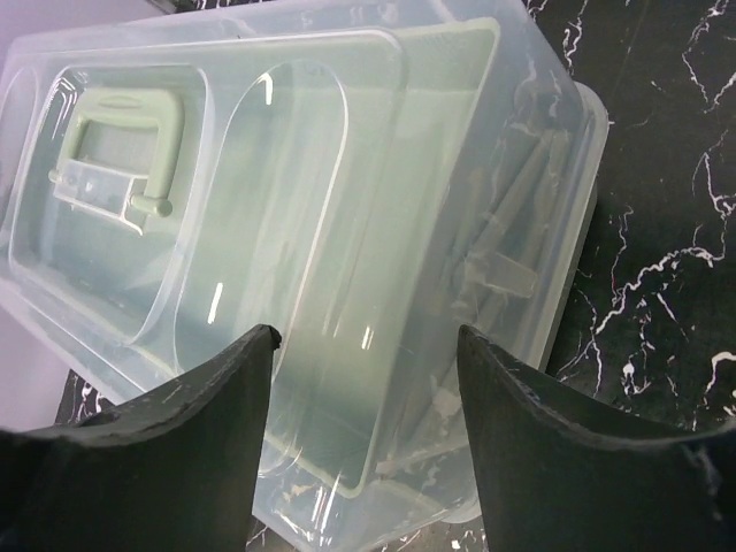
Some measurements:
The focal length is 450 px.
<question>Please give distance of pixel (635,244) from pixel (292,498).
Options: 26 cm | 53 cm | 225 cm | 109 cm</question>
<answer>26 cm</answer>
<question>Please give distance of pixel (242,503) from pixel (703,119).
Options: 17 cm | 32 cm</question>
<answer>32 cm</answer>
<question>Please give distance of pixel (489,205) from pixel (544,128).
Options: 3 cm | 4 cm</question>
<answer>4 cm</answer>
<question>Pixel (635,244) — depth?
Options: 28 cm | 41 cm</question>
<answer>28 cm</answer>
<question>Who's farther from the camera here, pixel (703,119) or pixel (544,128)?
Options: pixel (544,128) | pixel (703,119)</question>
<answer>pixel (703,119)</answer>
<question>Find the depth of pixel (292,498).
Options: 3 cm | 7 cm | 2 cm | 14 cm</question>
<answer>14 cm</answer>
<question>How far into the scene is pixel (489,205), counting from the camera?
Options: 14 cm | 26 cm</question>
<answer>14 cm</answer>
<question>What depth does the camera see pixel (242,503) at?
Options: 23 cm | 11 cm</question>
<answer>11 cm</answer>
